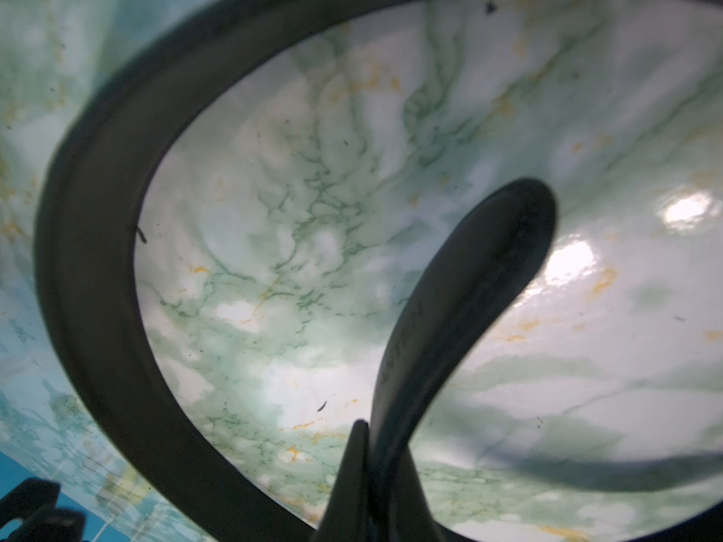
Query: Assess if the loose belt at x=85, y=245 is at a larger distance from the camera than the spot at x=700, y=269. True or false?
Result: True.
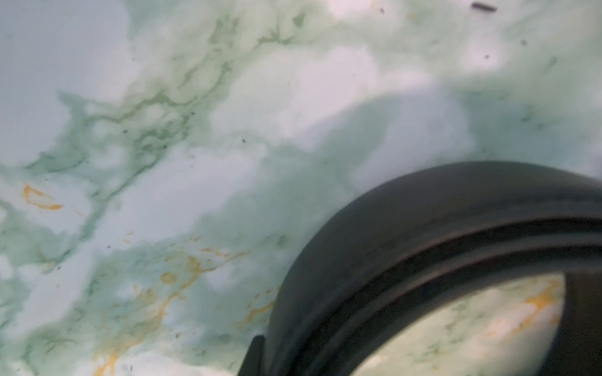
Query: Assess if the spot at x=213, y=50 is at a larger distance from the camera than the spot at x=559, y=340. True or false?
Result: False.
